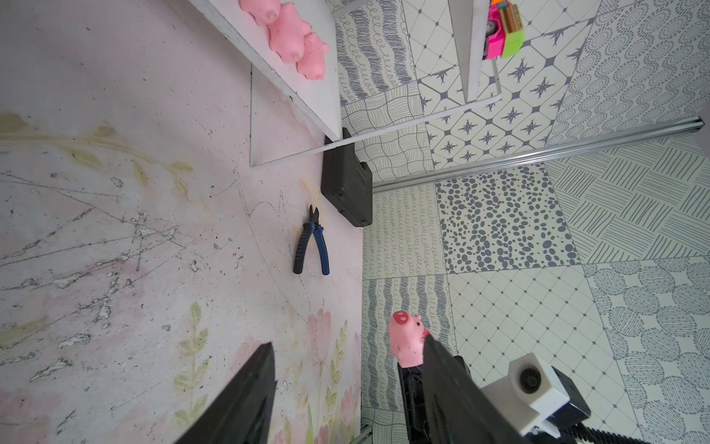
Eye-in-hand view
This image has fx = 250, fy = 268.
| measured depth of the pig near 311,65 | 25cm |
| wrist image vertical delta from the gripper's centerline to the pig near 311,65 | up: 10cm |
| the pig near 311,65 left-right relation to gripper | left |
